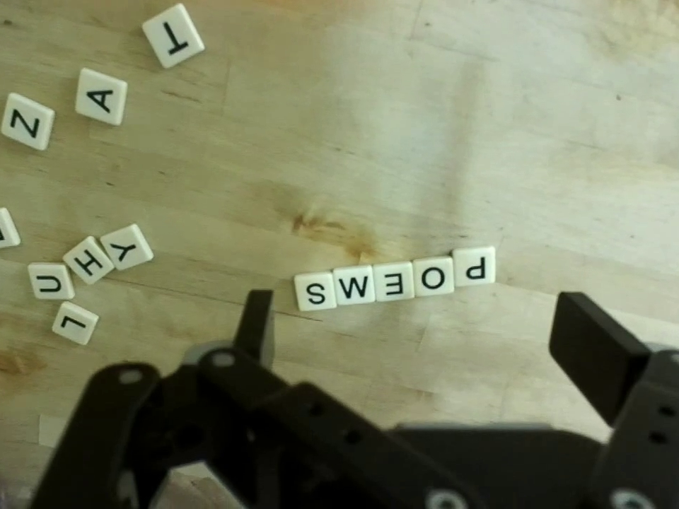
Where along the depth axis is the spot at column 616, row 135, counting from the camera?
22.3 cm or so.

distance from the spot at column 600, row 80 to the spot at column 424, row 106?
6.9 cm

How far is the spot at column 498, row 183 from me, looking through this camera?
Close to 23.1 cm.

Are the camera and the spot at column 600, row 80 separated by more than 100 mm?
yep

